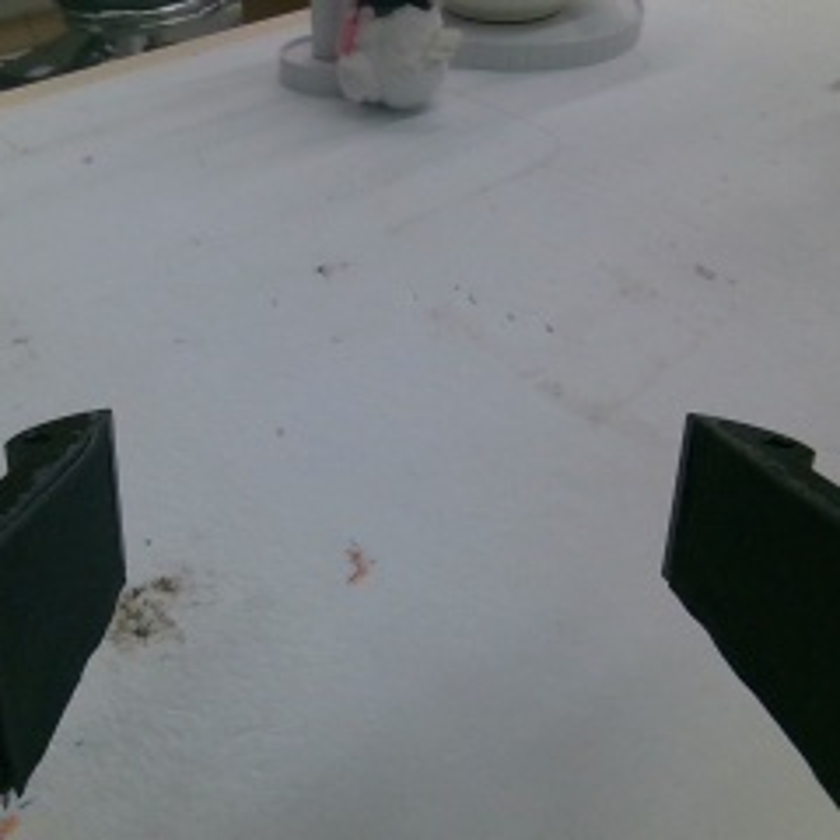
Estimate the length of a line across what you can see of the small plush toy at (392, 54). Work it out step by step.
Real span ≈ 5.4 cm
Edge pixels: (341, 54), (449, 54)
Apparent span = 449 - 341 = 108 px
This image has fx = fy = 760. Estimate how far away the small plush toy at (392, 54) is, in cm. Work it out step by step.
Depth = focal length × real span / apparent span = 760 × 5.4 / 108 = 38.0 cm
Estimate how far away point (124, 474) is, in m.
0.222
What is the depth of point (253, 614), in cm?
18.8
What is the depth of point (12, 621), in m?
0.071
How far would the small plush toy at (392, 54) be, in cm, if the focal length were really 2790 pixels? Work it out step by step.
Depth = focal length × real span / apparent span = 2790 × 5.4 / 108 = 139.5 cm
